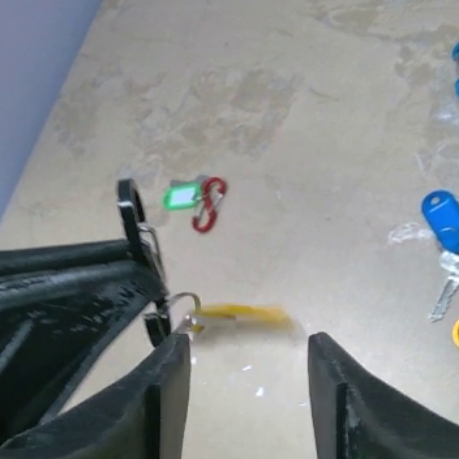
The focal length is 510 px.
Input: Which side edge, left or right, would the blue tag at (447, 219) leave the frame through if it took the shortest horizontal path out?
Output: right
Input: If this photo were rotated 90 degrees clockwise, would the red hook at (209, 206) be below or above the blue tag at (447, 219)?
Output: above
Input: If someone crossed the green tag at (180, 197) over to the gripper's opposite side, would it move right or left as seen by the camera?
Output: right
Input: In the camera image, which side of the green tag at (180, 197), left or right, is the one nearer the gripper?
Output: right
